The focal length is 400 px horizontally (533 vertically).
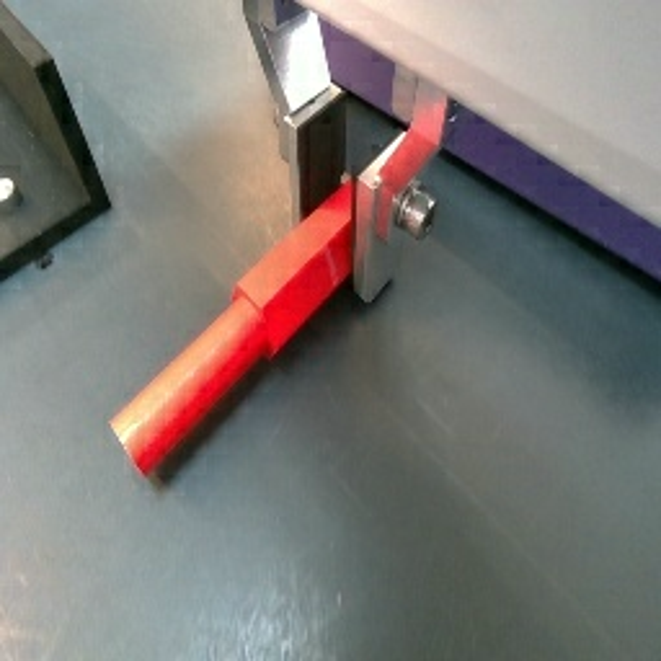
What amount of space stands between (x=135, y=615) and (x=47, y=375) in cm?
7.1

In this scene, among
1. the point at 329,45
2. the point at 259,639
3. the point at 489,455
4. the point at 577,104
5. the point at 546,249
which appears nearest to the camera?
the point at 577,104

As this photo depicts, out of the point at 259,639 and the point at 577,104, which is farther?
the point at 259,639

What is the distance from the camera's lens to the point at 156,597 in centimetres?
10.2

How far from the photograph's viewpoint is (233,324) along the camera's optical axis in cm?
12.3

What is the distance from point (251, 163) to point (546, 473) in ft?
0.489

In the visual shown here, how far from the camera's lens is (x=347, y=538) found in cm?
10.8

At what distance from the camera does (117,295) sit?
0.492ft

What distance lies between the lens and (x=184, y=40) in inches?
9.65

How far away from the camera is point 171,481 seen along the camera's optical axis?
0.116 meters

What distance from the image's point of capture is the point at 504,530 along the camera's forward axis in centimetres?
10.8

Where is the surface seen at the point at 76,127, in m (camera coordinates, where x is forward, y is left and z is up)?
(0.150, 0.093, 0.057)

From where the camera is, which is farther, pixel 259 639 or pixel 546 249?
pixel 546 249

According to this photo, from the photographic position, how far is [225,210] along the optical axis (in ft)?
0.562

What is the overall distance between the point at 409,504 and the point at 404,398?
2.6 cm

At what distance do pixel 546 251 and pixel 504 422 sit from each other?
0.063m

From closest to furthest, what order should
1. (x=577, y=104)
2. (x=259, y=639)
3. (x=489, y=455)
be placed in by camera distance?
1. (x=577, y=104)
2. (x=259, y=639)
3. (x=489, y=455)

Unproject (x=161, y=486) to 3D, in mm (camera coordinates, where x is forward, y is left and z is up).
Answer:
(116, 47, -34)

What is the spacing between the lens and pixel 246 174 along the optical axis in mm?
182

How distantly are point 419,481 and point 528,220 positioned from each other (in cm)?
10.0

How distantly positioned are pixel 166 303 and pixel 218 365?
0.138 feet

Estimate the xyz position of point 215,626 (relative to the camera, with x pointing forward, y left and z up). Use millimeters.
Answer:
(99, 27, -55)

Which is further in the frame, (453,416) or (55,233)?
(55,233)
